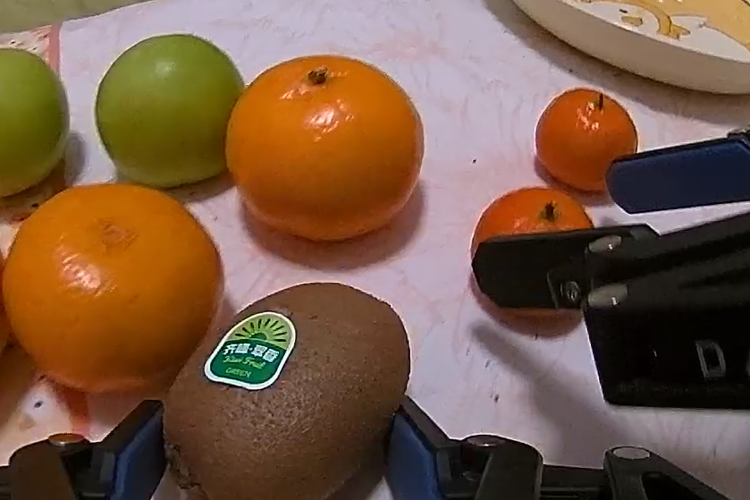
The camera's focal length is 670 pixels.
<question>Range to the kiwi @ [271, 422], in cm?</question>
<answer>12.6 centimetres from the camera.</answer>
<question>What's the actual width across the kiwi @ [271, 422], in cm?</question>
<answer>Around 4.0 centimetres, I'd say.</answer>
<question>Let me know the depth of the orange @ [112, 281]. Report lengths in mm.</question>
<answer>Looks like 153 millimetres.</answer>
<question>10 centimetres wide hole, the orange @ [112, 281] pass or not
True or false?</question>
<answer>true</answer>
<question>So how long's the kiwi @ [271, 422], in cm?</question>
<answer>It comes to about 6.0 centimetres.</answer>
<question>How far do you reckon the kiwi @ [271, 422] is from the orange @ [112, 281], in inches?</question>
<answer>I get 2.1 inches.</answer>
